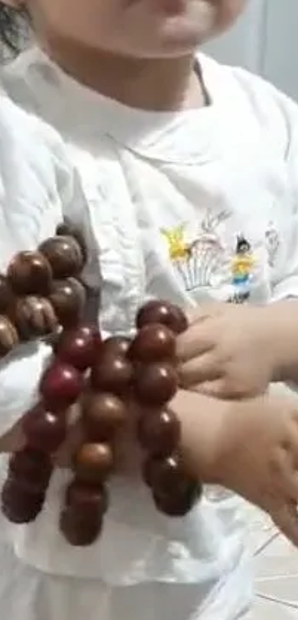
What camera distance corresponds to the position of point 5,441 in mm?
550

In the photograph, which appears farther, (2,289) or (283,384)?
(283,384)

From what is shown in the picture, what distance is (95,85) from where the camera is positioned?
63 centimetres

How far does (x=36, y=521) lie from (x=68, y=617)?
5 centimetres

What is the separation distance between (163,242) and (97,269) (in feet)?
0.12

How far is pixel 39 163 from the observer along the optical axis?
0.59 metres

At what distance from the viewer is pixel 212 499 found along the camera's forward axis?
67 centimetres

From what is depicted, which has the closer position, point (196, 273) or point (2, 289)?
point (2, 289)

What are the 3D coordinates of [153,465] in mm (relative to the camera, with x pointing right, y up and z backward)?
(2, -57, -515)

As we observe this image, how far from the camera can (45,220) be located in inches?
23.3

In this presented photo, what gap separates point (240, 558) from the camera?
701 millimetres

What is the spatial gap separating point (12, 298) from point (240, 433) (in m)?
0.10

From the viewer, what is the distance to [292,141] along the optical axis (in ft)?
2.31

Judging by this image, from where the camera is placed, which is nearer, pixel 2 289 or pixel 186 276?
pixel 2 289

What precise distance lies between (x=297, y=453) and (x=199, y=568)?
178 mm

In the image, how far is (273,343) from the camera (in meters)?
0.61

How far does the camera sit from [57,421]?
1.68 feet

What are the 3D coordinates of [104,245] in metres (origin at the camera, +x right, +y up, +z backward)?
(-0.02, 0.03, -0.61)

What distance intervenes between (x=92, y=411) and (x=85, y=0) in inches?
7.0

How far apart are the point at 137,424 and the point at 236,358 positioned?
75 millimetres

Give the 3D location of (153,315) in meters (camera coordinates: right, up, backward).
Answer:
(0.00, 0.00, -0.54)
